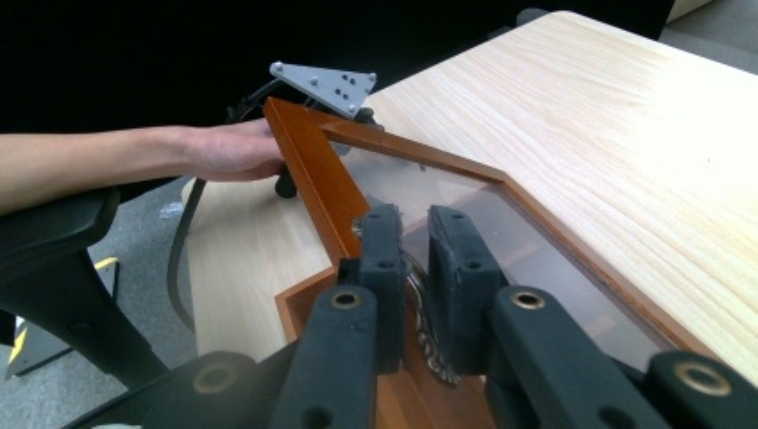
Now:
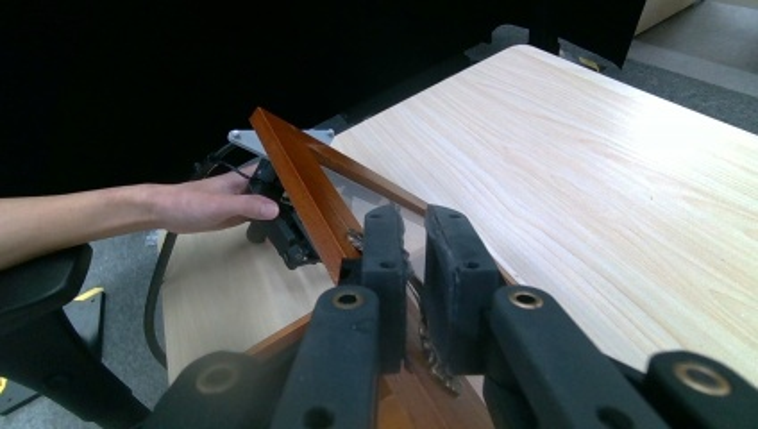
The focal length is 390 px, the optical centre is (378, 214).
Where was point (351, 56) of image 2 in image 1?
[376, 29]
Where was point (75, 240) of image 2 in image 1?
[105, 180]
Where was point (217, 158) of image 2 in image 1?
[252, 101]
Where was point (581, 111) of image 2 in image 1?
[629, 75]
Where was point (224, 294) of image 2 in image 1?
[251, 246]
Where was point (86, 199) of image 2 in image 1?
[117, 138]
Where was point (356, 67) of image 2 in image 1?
[381, 40]
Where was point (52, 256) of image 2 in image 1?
[81, 196]
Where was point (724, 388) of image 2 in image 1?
on the gripper
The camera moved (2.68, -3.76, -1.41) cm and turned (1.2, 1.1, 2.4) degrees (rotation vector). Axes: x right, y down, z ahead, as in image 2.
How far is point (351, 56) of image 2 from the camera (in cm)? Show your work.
In image 1: (376, 29)
Lens distortion: small
Without the rotation = (376, 29) rotated by (-1.2, -1.1, -2.4) degrees = (361, 39)
Shift in y = 39 - 56 = -17 px
Pixels from centre = 39 - 214 = -175 px
Depth = (focal length * move down - pixels from centre * move ahead) / shift = (390 * (-3.76) - (-175) * (-1.41)) / (-17) = (-1466.4 - 246.75) / (-17) = -1713.15 / (-17) = 100.8 cm
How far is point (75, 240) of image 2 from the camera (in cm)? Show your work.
In image 1: (105, 180)
Lens distortion: small
Without the rotation = (105, 180) rotated by (-1.2, -1.1, -2.4) degrees = (93, 200)
Shift in y = 200 - 240 = -40 px
Pixels from centre = 200 - 214 = -14 px
Depth = (focal length * move down - pixels from centre * move ahead) / shift = (390 * (-3.76) - (-14) * (-1.41)) / (-40) = (-1466.4 - 19.74) / (-40) = -1486.14 / (-40) = 37.2 cm
